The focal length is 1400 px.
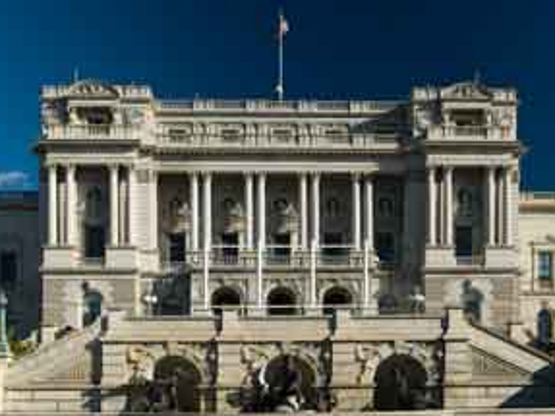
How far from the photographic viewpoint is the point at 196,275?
63.0 metres

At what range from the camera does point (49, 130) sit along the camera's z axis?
6483cm

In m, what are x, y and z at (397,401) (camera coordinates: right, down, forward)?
(4.16, 6.70, 48.61)

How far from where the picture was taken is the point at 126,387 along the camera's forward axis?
4798 centimetres

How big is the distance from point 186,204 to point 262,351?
19372 millimetres

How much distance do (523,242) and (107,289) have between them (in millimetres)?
21388

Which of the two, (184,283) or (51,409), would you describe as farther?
(184,283)

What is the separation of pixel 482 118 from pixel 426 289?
349 inches

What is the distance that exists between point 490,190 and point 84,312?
1963cm

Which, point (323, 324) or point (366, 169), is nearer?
point (323, 324)

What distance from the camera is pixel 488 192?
6548 centimetres

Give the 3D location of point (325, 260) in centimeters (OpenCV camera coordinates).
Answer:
(224, 241, 6471)

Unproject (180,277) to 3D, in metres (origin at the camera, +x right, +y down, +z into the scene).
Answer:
(-4.49, 3.23, 65.02)

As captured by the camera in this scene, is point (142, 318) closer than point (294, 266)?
Yes

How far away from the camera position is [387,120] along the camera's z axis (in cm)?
6868

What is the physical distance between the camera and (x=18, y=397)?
47942 mm

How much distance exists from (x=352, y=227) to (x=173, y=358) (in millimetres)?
19509

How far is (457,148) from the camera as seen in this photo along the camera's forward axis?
65152 mm

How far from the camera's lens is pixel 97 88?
6617cm

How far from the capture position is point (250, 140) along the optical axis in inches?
2603

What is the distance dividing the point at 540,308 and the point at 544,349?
1546 centimetres
